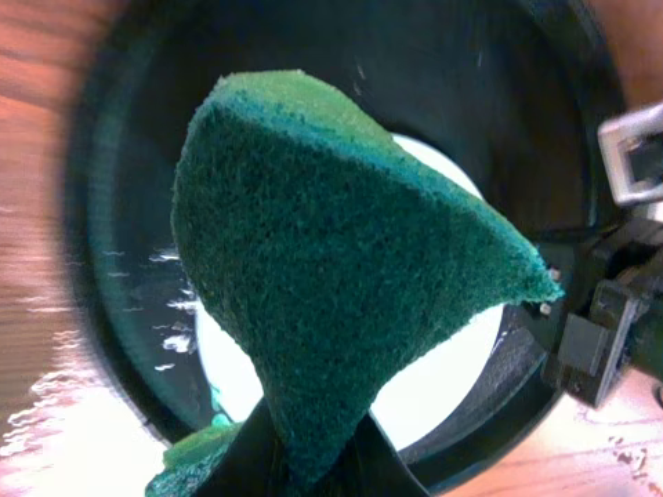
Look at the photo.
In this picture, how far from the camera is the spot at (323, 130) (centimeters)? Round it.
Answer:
7 centimeters
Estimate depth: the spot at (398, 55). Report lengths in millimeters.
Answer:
260 millimeters
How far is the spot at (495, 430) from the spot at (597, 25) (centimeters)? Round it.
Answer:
29 centimeters
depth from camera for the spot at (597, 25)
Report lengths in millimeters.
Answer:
319 millimeters
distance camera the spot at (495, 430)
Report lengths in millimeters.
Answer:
325 millimeters
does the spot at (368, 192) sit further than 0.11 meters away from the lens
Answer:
Nope
